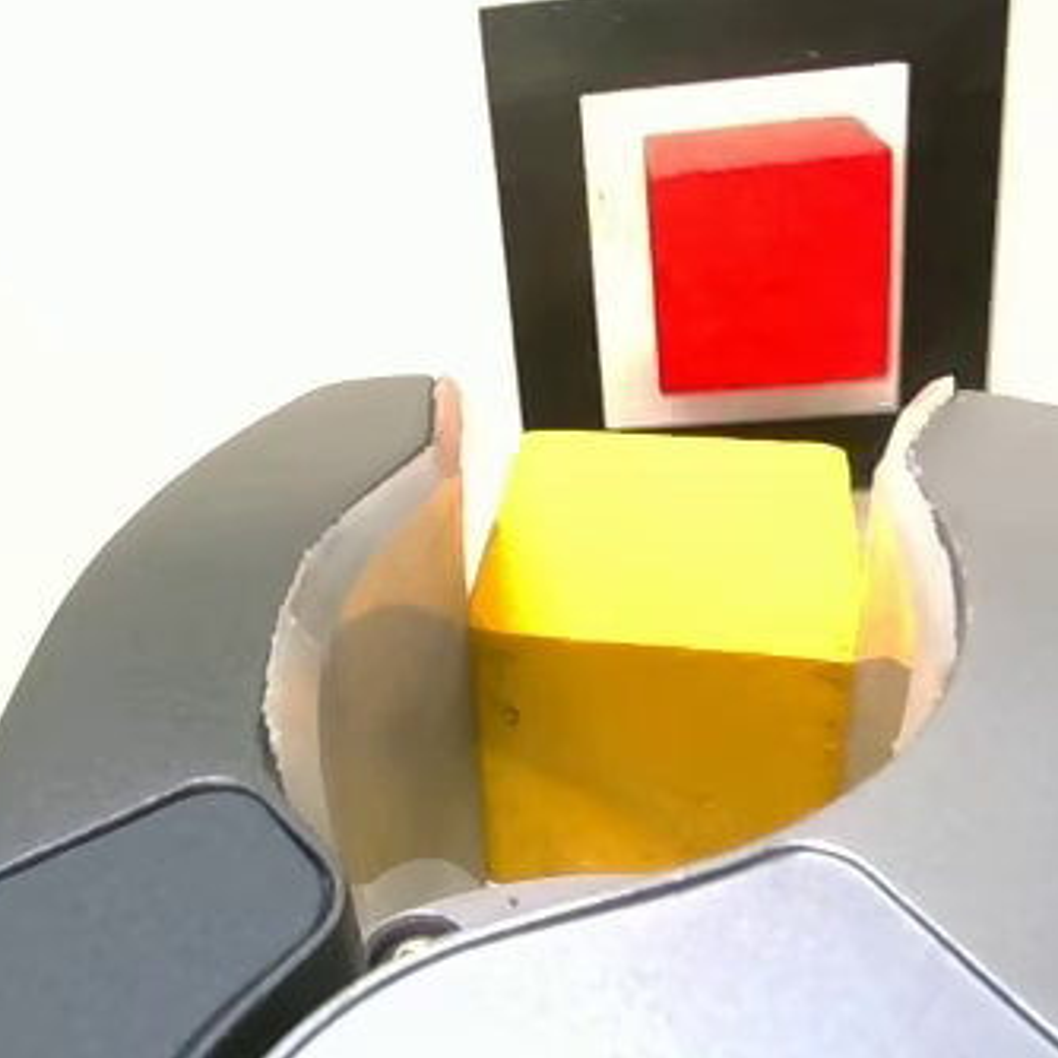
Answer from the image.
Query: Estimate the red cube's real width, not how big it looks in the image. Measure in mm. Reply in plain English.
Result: The estimated width of the red cube is 40 mm.
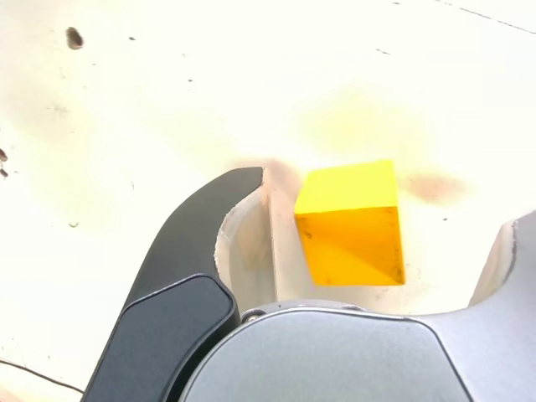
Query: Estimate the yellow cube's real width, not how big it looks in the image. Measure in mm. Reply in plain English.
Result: The estimated width of the yellow cube is 39 mm.
